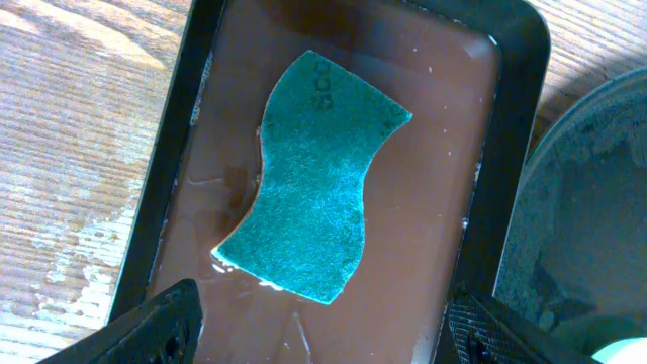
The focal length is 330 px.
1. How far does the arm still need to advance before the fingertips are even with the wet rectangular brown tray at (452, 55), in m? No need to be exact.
0.15 m
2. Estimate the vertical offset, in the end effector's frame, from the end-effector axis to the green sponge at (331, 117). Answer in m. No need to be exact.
0.03 m up
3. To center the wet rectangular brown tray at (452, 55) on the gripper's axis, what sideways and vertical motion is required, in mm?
80 mm right / 54 mm up
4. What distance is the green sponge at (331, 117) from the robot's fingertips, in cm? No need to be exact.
10 cm
